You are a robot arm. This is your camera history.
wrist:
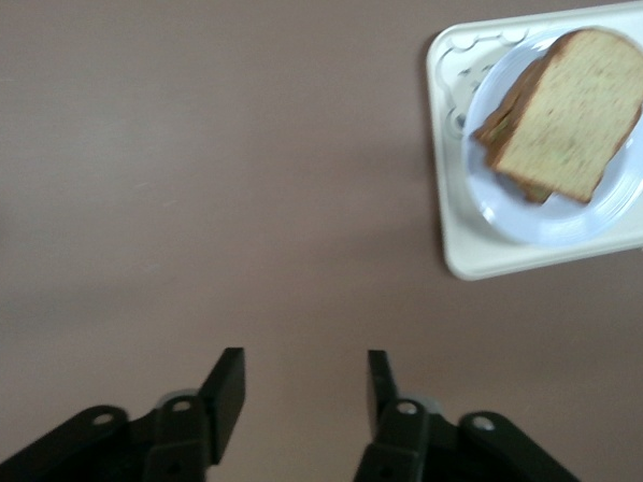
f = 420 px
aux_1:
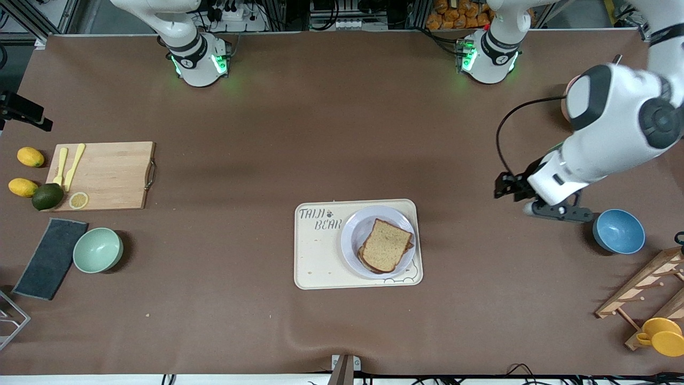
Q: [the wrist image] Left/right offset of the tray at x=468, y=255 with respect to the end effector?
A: Right: 0.17 meters.
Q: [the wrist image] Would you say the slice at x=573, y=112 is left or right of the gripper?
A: Right.
